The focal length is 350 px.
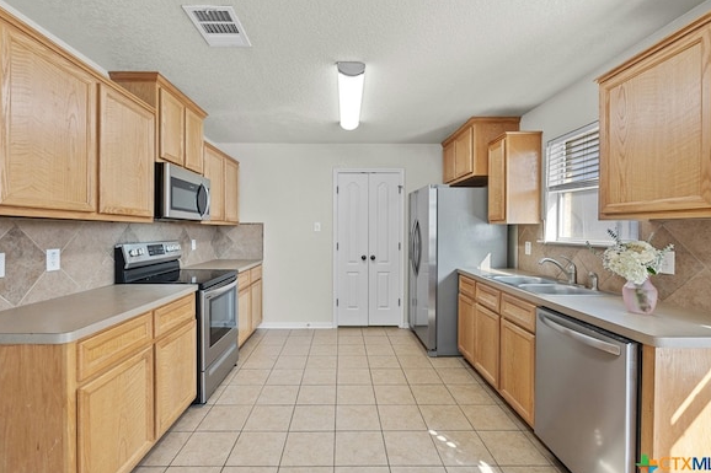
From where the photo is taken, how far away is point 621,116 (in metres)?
1.83

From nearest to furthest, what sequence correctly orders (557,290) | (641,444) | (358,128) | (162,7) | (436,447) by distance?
(641,444) < (162,7) < (436,447) < (557,290) < (358,128)

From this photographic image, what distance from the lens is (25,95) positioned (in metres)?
1.40

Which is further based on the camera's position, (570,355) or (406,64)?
(406,64)

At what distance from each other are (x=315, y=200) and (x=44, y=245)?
3002 mm

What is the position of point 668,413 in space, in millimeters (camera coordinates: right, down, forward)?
(1214, 686, 1407)

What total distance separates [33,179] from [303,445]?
1955 mm

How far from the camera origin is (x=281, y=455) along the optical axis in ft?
6.71

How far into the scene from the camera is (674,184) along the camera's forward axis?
157cm

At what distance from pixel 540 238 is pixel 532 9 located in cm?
201

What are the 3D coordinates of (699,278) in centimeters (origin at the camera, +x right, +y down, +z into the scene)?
(171, 21, 179)

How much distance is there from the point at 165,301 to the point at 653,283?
2.81 m

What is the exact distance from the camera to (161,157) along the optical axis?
2.47 metres

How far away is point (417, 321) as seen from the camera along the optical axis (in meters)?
4.13

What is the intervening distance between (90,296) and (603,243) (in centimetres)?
331

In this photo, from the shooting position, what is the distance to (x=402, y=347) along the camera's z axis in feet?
12.9

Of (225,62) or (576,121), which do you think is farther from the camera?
(576,121)

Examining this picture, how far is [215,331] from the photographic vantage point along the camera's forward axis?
2.77m

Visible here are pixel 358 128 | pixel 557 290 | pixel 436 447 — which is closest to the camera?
pixel 436 447

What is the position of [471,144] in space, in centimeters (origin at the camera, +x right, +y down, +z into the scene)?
(120, -96, 365)

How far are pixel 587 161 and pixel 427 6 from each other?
175cm

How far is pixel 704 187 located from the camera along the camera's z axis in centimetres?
144

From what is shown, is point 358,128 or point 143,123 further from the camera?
point 358,128
